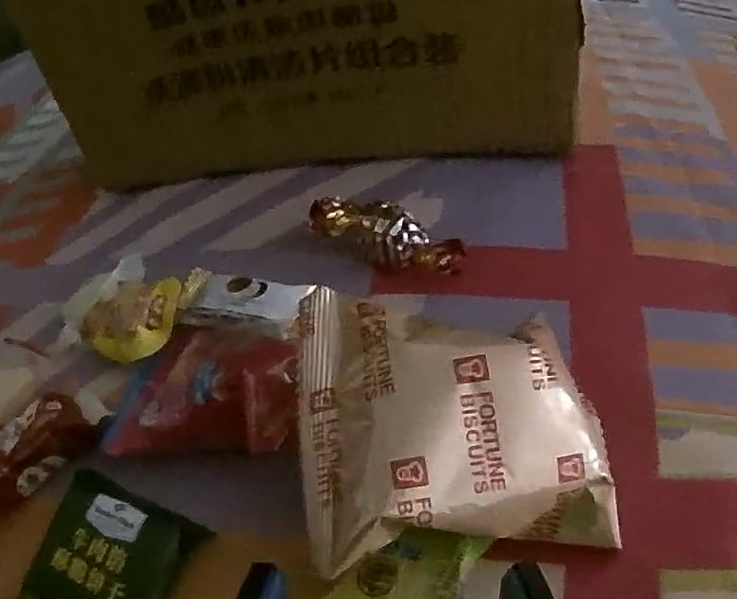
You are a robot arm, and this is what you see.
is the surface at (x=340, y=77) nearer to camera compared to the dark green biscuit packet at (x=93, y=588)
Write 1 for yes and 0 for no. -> 0
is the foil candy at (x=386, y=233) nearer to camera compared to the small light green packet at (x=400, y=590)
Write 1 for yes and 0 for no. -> 0
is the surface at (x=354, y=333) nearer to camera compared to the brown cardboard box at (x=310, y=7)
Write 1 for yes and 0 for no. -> 1
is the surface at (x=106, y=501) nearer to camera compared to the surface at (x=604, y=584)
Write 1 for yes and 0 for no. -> 0
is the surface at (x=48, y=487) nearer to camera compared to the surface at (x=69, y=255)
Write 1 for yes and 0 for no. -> 1
